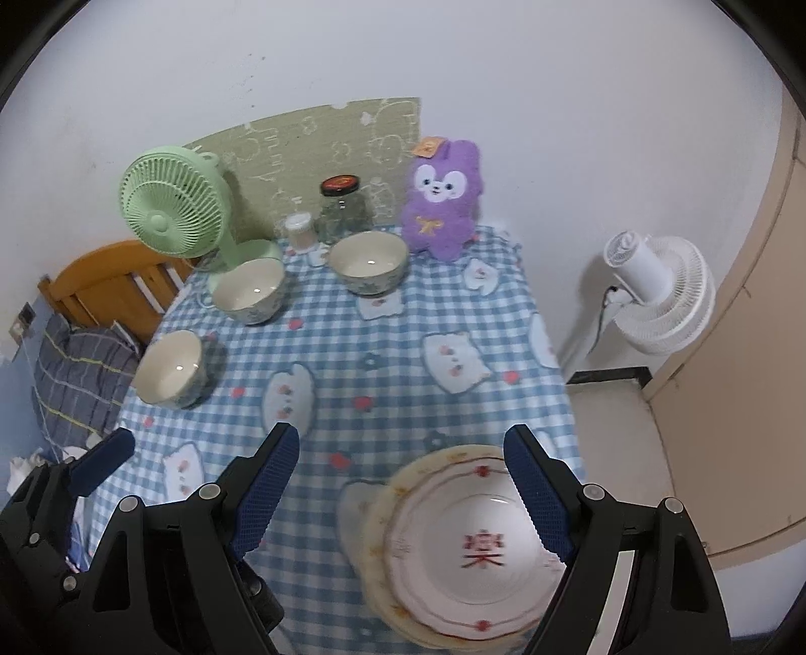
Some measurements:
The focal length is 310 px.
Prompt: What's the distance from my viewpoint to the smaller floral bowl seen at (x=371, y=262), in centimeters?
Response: About 50.0 cm.

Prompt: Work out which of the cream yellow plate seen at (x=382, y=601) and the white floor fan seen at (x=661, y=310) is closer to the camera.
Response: The cream yellow plate, by the look of it.

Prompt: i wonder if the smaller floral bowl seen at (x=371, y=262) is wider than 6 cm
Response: Yes.

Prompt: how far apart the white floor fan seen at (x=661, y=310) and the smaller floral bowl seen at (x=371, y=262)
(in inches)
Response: About 23.3 in, straight-line.

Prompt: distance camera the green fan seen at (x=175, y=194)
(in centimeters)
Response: Roughly 30.9 cm.

